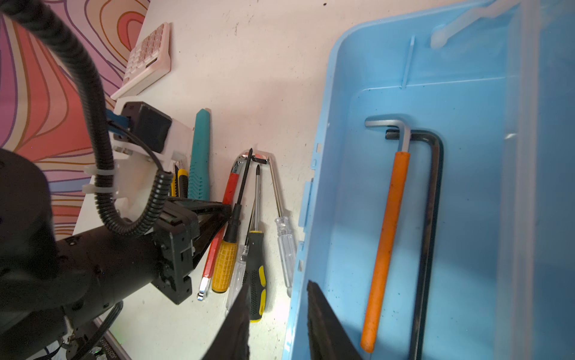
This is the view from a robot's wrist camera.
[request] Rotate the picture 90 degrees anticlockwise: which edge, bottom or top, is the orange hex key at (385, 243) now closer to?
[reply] Top.
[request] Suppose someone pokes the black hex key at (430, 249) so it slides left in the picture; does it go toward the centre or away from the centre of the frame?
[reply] Toward the centre.
